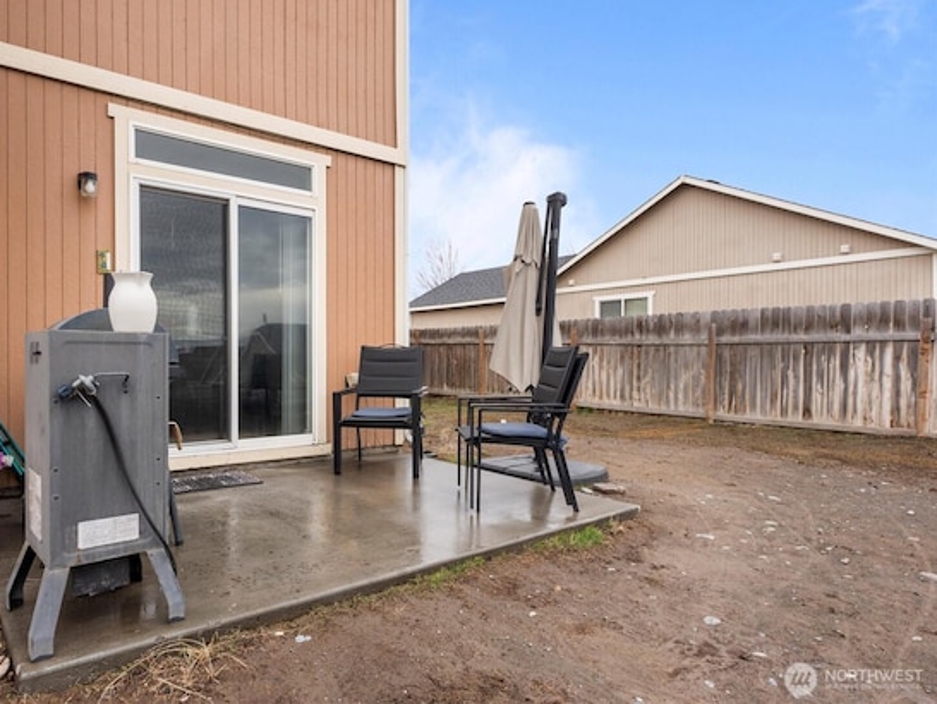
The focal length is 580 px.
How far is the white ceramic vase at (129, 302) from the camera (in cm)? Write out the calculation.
Opposite edges: (132, 271), (132, 333)
Physical size ~ 22.7 cm
Apparent size = 333 - 271 = 62 px
Depth = focal length * physical size / apparent size = 580 * 22.7 / 62 = 212.4 cm
